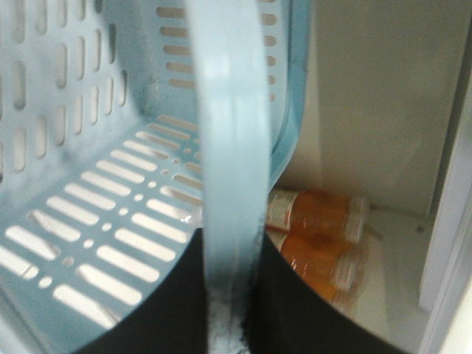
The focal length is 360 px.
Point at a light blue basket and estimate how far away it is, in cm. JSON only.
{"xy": [102, 184], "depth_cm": 29.0}
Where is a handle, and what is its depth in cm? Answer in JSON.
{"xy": [225, 32], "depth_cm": 6.9}
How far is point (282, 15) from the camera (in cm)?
26.9
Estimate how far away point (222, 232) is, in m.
0.094
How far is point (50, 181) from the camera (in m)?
0.282
